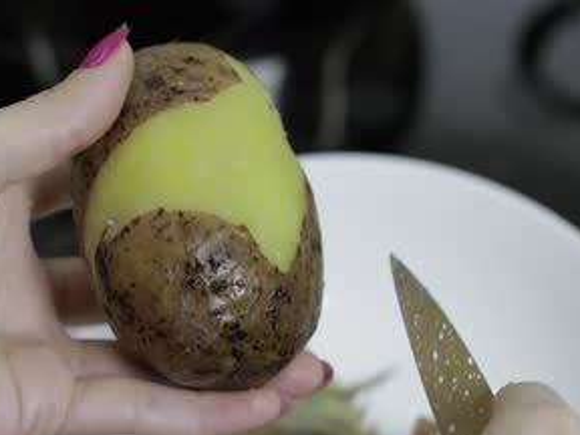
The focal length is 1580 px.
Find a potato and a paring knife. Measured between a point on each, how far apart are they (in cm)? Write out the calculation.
Potato: at (202, 224), depth ≈ 46.0 cm
Paring knife: at (444, 367), depth ≈ 48.1 cm
Difference in the image plane ≈ 8.4 cm
Depth difference = 48.1 − 46.0 = 2.1 cm
Total distance = √(difference in the image plane² + depth difference²) = √(8.4² + 2.1²) = 8.7 cm
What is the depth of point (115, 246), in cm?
46.5
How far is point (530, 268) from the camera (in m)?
0.613
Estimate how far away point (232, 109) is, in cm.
47.6
